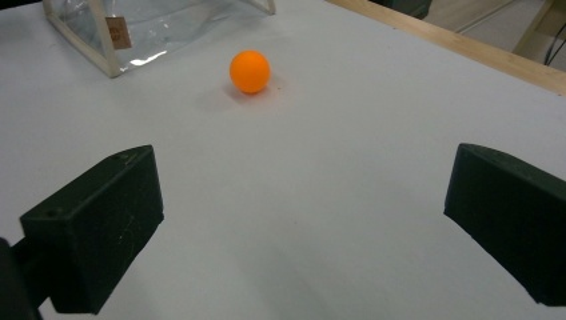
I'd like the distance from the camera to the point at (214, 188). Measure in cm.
approx. 21.8 centimeters
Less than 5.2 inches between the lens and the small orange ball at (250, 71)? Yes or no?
no
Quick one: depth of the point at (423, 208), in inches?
approx. 8.1 inches
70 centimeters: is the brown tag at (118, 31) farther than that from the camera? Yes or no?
no
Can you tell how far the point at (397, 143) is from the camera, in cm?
approx. 25.0 centimeters
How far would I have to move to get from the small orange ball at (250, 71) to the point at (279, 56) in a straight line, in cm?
approx. 8.8 centimeters
